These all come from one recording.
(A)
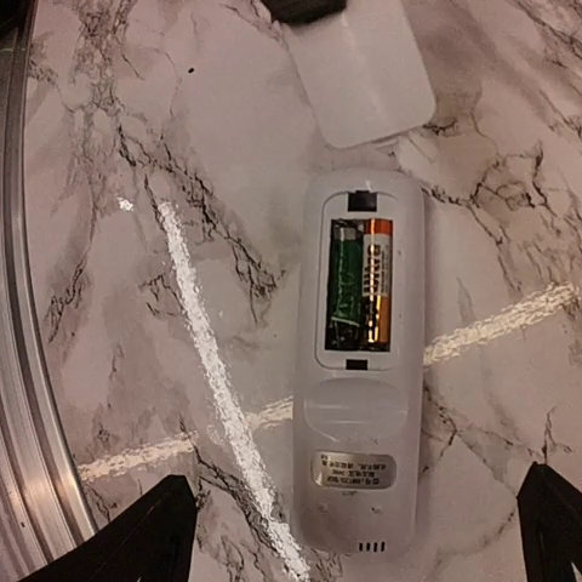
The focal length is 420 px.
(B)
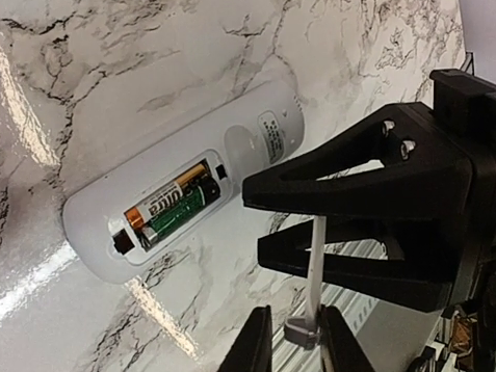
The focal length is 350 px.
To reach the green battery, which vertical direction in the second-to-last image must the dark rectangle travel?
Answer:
down
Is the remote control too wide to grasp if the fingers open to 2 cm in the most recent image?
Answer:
yes
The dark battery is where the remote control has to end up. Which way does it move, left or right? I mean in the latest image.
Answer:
right
